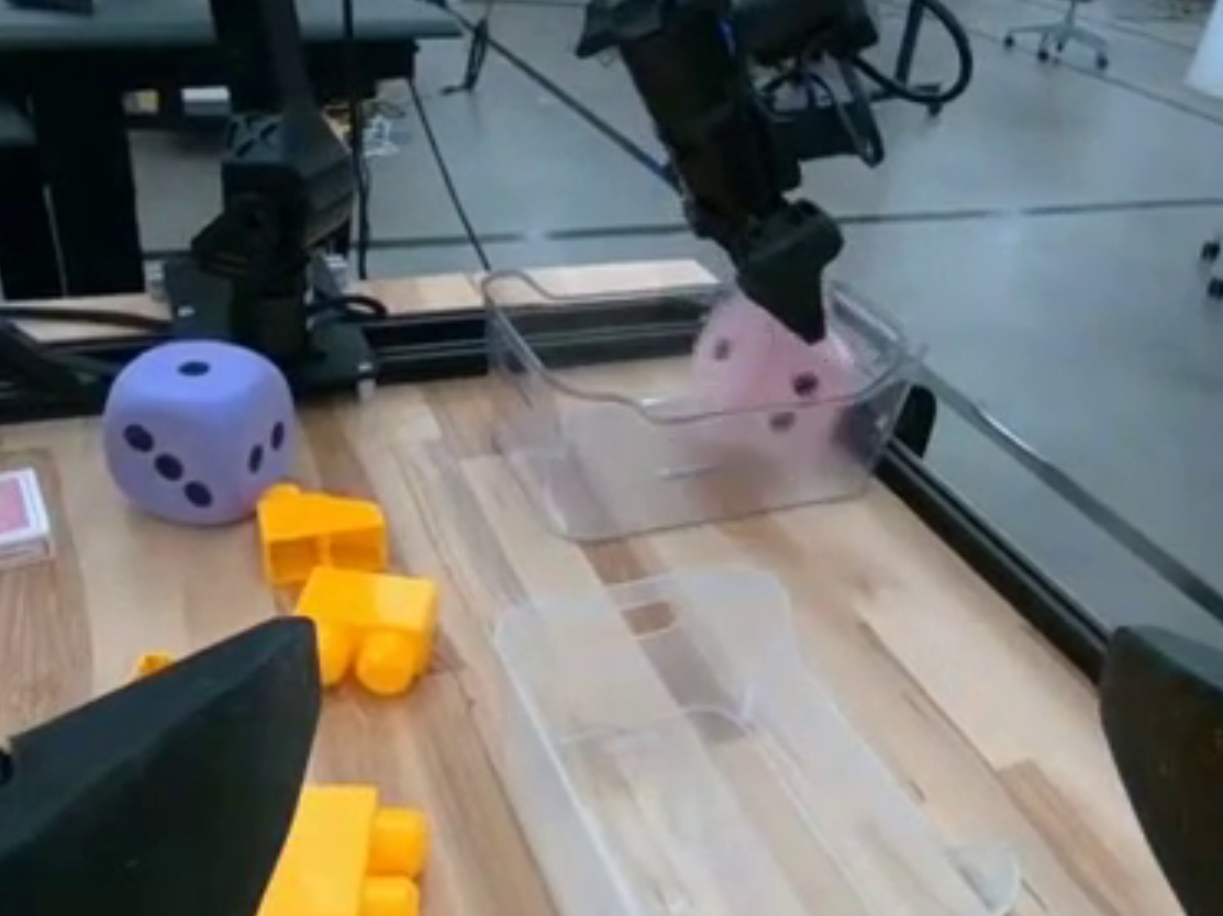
**Any idea how wide the purple die near column 202, row 400 is (inches)? Roughly is fine. Number only.**
4

**Depth reading at the purple die near column 202, row 400 (inches)? Roughly is fine. Number only.**
23

**What's the depth of the pink die near column 773, row 380 in this frame (inches)? Roughly is fine. Number only.**
27

